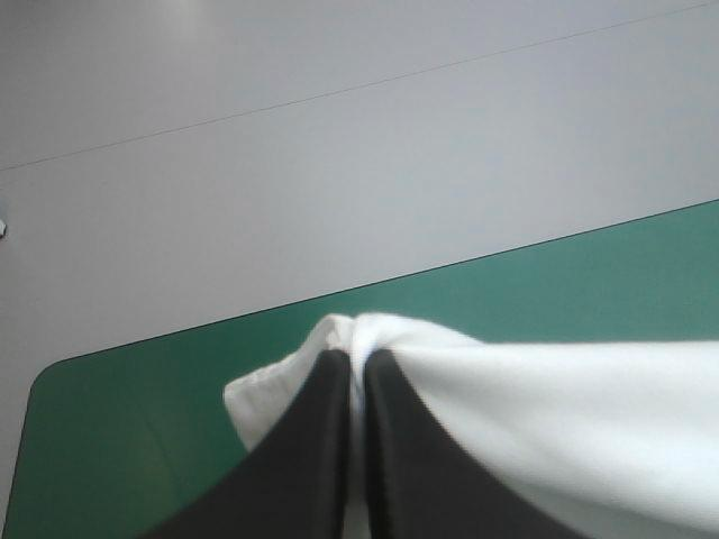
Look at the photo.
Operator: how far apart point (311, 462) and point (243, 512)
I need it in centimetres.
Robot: 1.4 cm
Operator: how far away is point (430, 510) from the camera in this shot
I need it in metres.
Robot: 0.063 m
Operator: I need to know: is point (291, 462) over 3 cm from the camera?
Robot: yep
